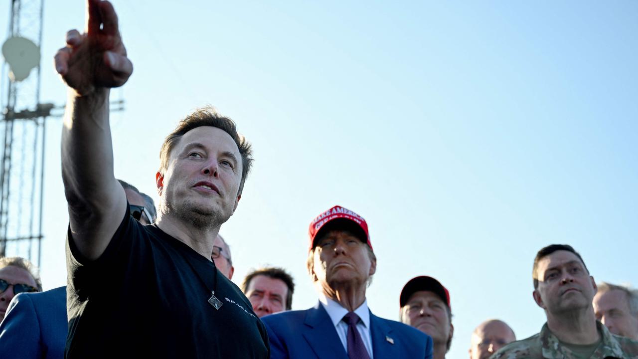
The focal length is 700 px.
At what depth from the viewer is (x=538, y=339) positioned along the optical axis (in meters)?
5.25

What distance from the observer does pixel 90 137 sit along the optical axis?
6.82 ft

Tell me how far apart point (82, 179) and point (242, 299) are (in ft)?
3.76

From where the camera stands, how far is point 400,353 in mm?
4398

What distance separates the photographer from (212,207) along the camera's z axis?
3006 mm

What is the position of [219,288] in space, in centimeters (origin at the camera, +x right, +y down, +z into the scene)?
(-40, 44, 282)

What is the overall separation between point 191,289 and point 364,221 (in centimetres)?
252

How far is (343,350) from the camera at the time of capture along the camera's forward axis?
4262 millimetres

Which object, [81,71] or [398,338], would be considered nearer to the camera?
[81,71]

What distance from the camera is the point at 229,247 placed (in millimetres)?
6039

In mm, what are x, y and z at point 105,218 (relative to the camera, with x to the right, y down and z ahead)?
(-664, 122, 2180)

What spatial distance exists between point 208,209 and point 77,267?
32.9 inches

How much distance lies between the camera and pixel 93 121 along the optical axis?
82.0 inches

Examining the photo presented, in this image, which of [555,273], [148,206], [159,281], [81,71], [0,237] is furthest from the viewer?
[0,237]

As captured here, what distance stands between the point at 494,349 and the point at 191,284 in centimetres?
469

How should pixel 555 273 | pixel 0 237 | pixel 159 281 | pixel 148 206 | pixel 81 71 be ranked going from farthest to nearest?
pixel 0 237 → pixel 555 273 → pixel 148 206 → pixel 159 281 → pixel 81 71

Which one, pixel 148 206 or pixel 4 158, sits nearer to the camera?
pixel 148 206

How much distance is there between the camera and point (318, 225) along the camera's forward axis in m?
4.96

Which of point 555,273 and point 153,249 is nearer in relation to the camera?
point 153,249

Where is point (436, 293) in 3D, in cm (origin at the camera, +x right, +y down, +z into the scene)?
(99, 96, 585)

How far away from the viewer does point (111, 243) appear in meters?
2.27

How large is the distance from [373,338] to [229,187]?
1773mm

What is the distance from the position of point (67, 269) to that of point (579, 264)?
421cm
